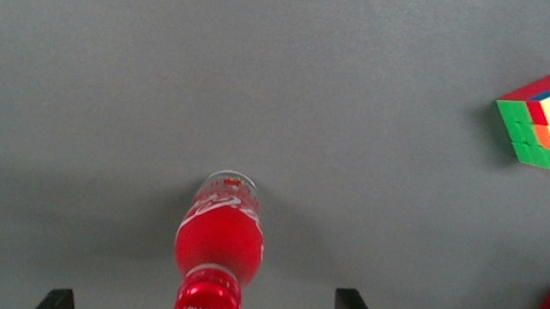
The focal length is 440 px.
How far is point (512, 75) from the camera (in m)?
0.35
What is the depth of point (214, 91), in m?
0.36
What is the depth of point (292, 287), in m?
0.38
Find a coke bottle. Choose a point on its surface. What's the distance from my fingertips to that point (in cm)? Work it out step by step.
Where the fingertips would meet: at (200, 297), depth ≈ 15.5 cm
Coke bottle: at (218, 242), depth ≈ 23.2 cm
Forward = object depth − fingertip depth = 23.2 − 15.5 = 7.7 cm
Right of the fingertips ≈ 0.5 cm
Down from the fingertips ≈ -0.2 cm
Distance = √(forward² + right² + down²) = √(7.7² + 0.5² + (-0.2)²) = 7.7 cm
